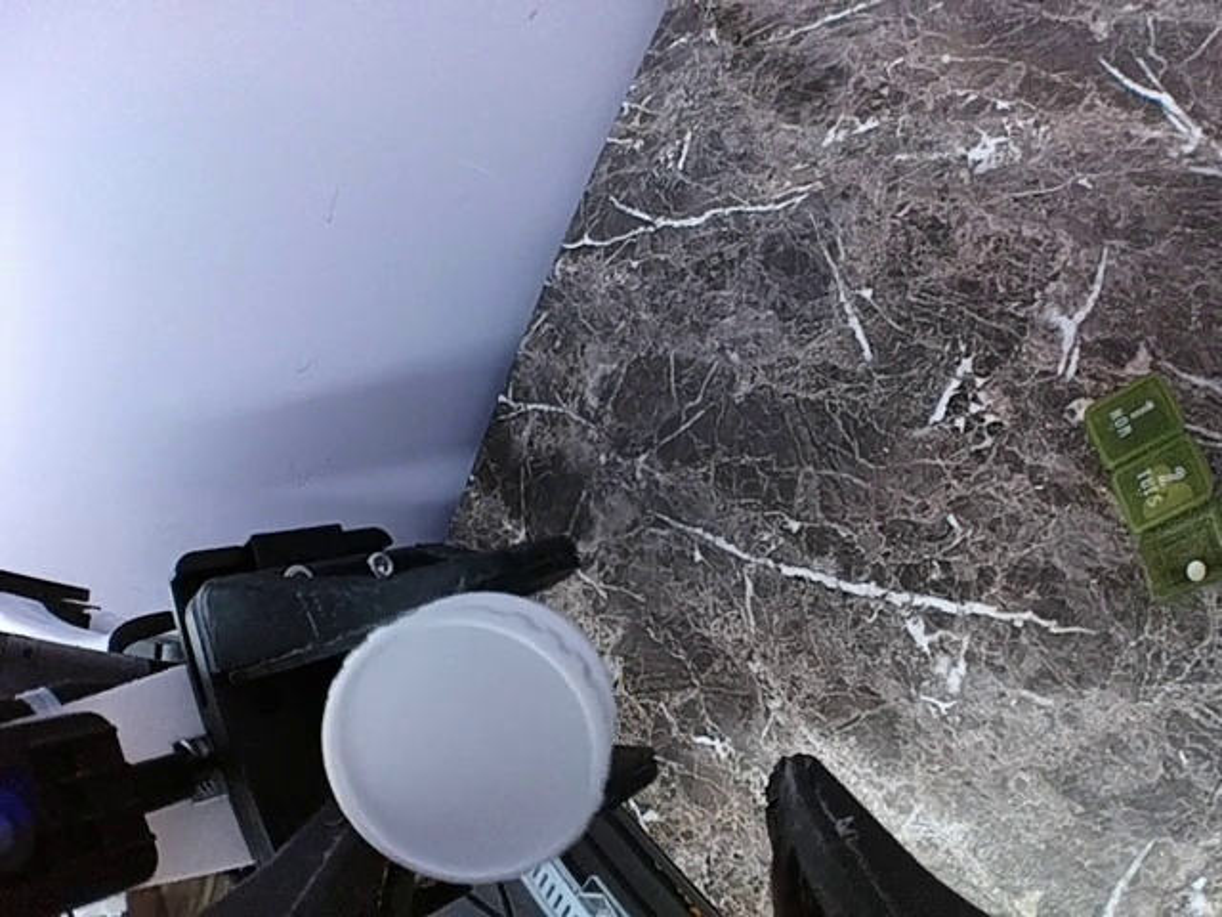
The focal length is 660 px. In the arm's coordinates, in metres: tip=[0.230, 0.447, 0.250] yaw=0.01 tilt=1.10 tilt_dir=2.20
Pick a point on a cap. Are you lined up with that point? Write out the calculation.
Cap: at (468, 734)
Going straight down, the gripper lands at: (1000, 700)
Gap right in the picture ≈ 0.023 m (measured parallel to the ground, though from here the point appears left of the landing spot)
Gap up in the picture ≈ 0.012 m (measured parallel to the ground, though from here the point appears below the landing spot)
Picture right, in the arm's axes = (cos(yaw), sin(yaw)) = (cos(0.01), sin(0.01)) = (1.000, 0.010)
Picture up, in the arm's axes = (-sin(yaw), cos(yaw)) = (-0.010, 1.000)
Move = gap right × picture right + gap up × picture up = 0.023 × (1.000, 0.010) + 0.012 × (-0.010, 1.000) = (0.023, 0.012) m
Target = tip + move = (0.230, 0.447) + (0.023, 0.012) = (0.253, 0.459) m
Length of the move = √(0.023² + 0.012²) = 0.026 m
Lined up (within 0.02 m)? 0.026 ≥ 0.02, so no
